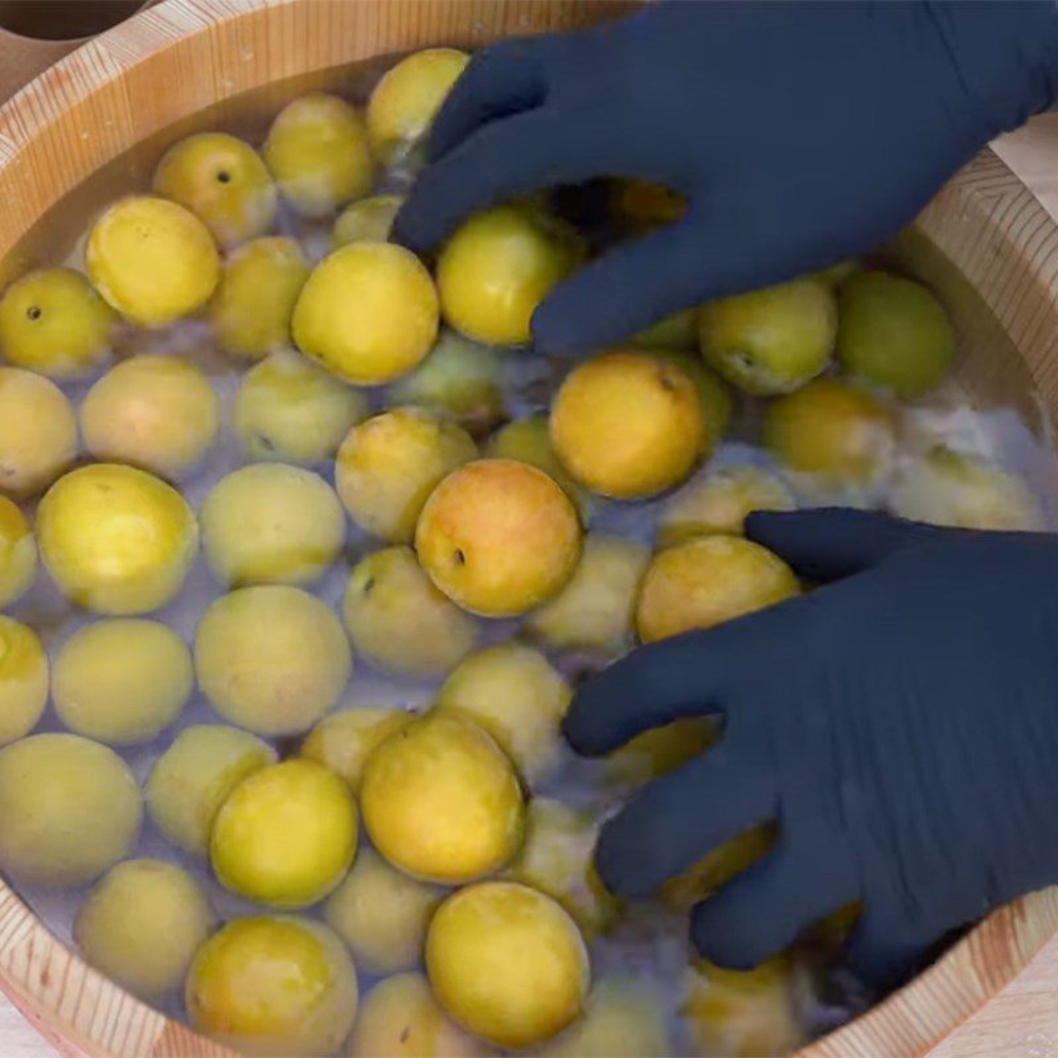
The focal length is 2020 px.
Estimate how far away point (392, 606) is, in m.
0.562
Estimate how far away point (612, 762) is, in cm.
55.5
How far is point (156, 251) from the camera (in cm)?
57.8
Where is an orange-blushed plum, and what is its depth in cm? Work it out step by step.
Pixel: (443, 800)
Opposite edges: (397, 732), (491, 873)
Size in the image = √((491 - 397)² + (873 - 732)²) = 169 px
Actual size ≈ 4.4 cm
Distance from the camera = focal length · actual size / size in the image = 2020 · 4.4 / 169 = 52.6 cm
